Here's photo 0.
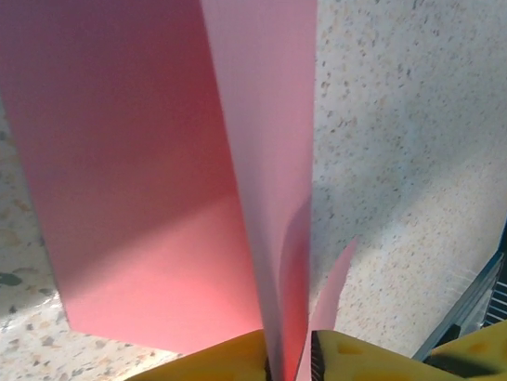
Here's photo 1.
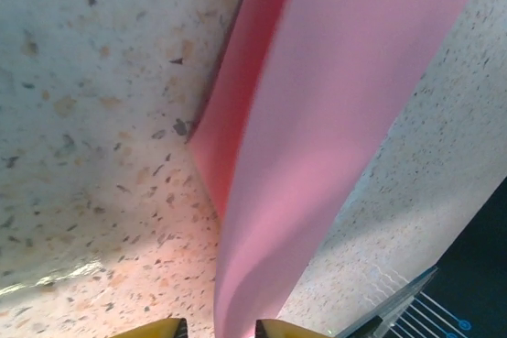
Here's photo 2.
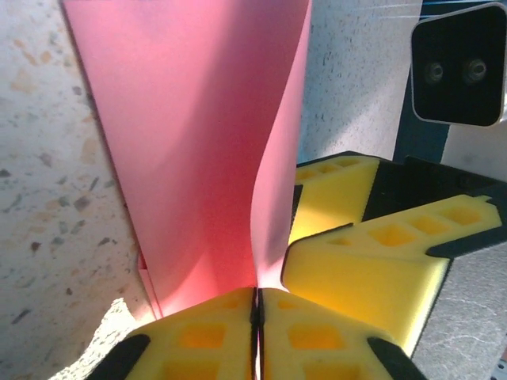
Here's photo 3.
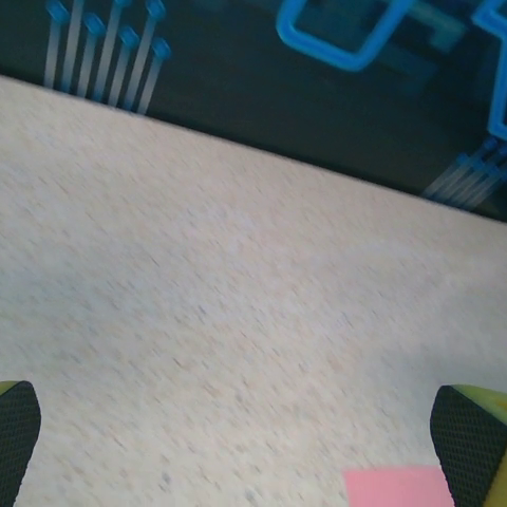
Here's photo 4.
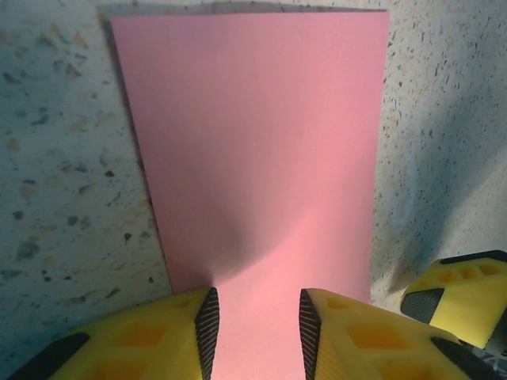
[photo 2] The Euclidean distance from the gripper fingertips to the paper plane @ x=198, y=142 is 5.1 centimeters.
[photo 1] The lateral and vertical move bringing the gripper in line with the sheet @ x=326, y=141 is 3.7 centimeters right and 3.5 centimeters up.
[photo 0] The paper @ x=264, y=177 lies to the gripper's left.
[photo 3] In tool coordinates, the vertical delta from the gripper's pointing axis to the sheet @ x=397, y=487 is 26.5 centimeters down.
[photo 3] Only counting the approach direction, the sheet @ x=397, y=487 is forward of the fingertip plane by 15.5 centimeters.
